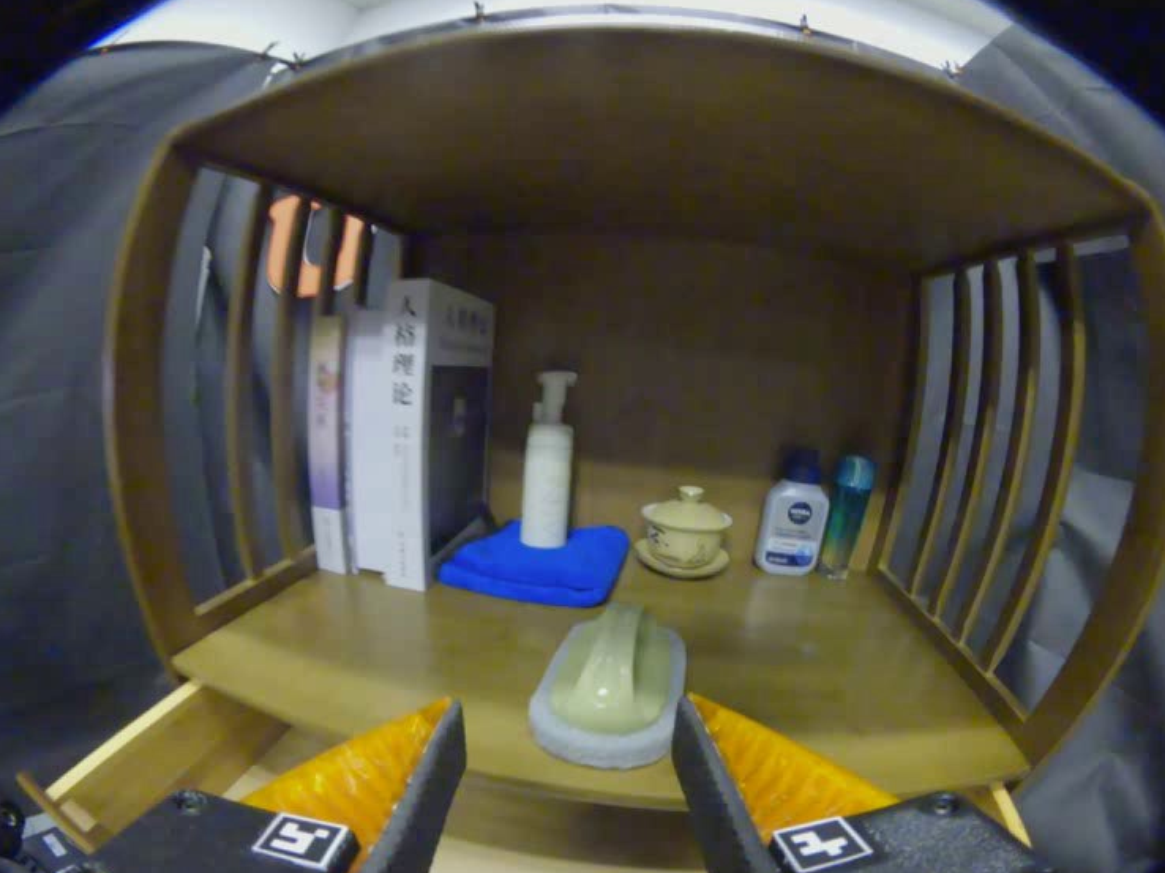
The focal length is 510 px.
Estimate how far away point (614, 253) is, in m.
0.441
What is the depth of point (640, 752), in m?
0.202
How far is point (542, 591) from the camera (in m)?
0.383
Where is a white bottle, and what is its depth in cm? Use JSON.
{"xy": [550, 439], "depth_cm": 47.3}
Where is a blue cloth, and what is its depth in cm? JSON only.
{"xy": [564, 577], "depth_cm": 39.0}
